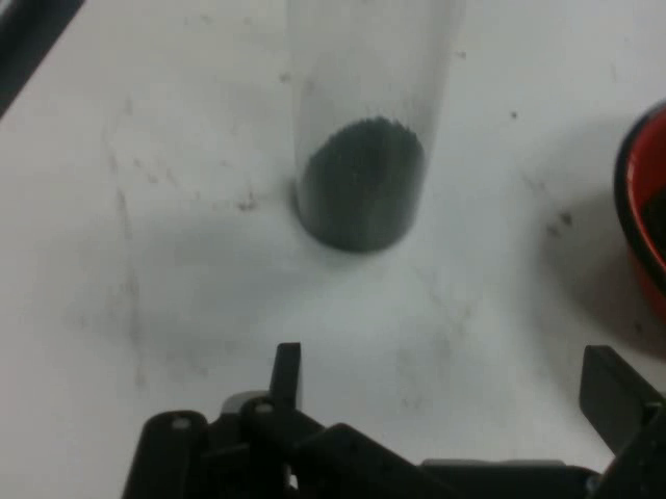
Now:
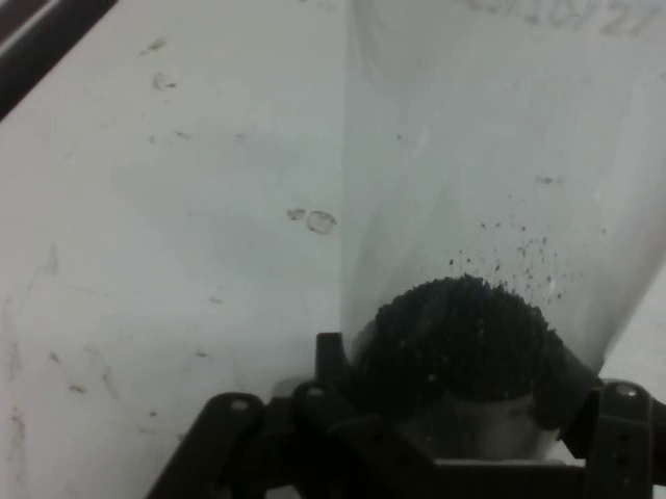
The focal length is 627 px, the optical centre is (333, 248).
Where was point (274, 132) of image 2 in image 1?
[269, 18]
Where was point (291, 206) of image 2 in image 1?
[280, 72]
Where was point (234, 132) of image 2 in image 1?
[241, 18]
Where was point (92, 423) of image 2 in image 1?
[163, 198]
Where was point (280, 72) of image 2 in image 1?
out of view
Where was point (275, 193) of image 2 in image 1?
[269, 63]
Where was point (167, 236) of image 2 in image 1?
[198, 92]
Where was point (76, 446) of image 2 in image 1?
[155, 210]
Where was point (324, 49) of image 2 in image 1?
out of view
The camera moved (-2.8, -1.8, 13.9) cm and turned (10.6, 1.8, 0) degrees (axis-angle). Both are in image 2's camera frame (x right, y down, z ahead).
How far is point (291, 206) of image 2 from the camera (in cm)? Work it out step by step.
Same point in image 1: (280, 72)
Lens distortion: small
With the camera's turn undone = (280, 72) rotated by (-10.6, -1.8, 0) degrees = (262, 192)
Shift in x = 262 - 291 = -29 px
Pixels from centre = 262 - 333 = -71 px
Depth = (focal length * move right - pixels from centre * move ahead) / shift = (627 * (-2.8) - (-71) * 13.9) / (-29) = (-1755.6 - (-986.9)) / (-29) = -768.7 / (-29) = 26.5 cm
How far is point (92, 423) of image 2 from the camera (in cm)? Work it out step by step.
Same point in image 1: (163, 198)
Lens distortion: small
With the camera's turn undone = (163, 198) rotated by (-10.6, -1.8, 0) degrees = (141, 314)
Shift in y = 314 - 423 = -109 px
Pixels from centre = 314 - 248 = 66 px
Depth = (focal length * move down - pixels from centre * move ahead) / shift = (627 * (-1.8) - 66 * 13.9) / (-109) = (-1128.6 - 917.4) / (-109) = -2046 / (-109) = 18.8 cm
